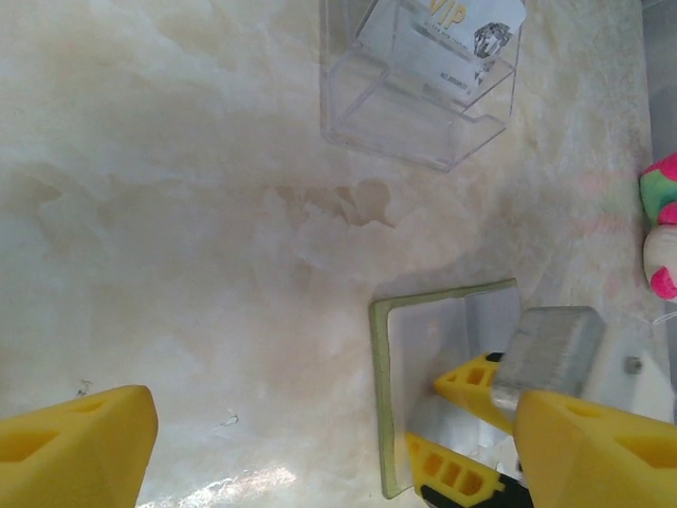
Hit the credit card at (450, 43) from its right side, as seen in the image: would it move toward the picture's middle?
yes
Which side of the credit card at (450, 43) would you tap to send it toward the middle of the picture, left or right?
right
